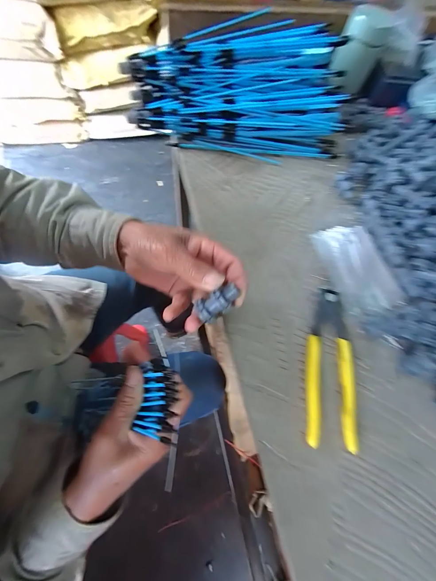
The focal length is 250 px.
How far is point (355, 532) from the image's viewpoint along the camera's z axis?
0.23 meters

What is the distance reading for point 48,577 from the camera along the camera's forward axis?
0.685 feet

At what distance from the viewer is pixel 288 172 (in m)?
0.38

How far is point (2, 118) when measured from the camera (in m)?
1.13

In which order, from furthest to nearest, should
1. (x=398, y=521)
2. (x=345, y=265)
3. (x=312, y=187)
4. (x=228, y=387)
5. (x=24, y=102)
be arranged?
1. (x=24, y=102)
2. (x=228, y=387)
3. (x=312, y=187)
4. (x=345, y=265)
5. (x=398, y=521)

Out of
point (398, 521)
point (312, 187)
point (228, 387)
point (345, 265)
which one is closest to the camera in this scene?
point (398, 521)

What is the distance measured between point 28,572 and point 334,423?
0.29m

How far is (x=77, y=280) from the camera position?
46.3 centimetres

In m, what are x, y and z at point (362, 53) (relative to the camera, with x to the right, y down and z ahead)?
(0.224, -0.367, 0.390)

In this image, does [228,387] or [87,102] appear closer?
[228,387]

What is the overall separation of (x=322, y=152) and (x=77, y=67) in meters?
1.23

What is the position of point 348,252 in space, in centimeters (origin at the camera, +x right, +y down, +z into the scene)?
(17.4, -5.1, 33.5)

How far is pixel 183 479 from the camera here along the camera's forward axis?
835 mm

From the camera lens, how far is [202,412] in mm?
470

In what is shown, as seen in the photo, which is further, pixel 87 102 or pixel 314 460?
pixel 87 102

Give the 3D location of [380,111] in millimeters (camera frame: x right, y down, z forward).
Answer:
(280, -309, 435)

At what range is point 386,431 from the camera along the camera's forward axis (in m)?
0.26

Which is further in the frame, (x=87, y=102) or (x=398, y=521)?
(x=87, y=102)

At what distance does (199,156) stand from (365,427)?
40.0 centimetres

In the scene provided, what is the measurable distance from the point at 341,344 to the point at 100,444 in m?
0.25

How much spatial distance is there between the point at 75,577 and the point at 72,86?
1531 millimetres

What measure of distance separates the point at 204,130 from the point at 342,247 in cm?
26.0

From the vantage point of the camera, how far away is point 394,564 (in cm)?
21.8
